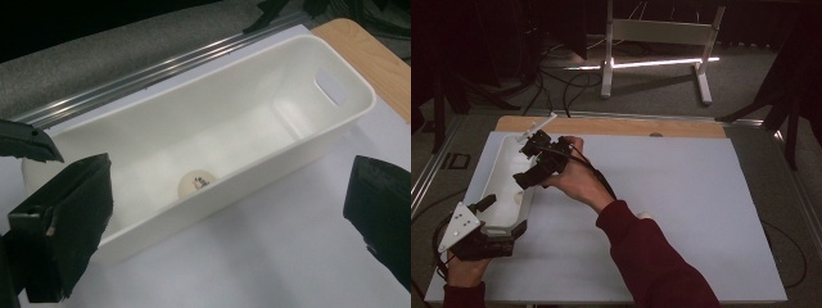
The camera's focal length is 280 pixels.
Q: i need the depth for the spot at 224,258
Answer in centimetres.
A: Approximately 26.3 cm.
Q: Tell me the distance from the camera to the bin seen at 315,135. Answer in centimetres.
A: I'd say 21.5 cm.
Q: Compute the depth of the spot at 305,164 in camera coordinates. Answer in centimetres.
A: Somewhere near 29.4 cm.
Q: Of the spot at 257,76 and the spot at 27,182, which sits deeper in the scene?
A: The spot at 257,76 is further.
